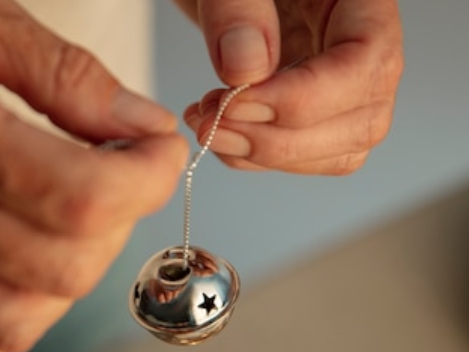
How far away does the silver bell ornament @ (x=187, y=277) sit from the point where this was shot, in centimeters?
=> 45.2 cm.
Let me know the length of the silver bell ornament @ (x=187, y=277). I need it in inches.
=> 3.0 in.
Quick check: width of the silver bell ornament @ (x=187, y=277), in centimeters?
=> 2.8 cm.
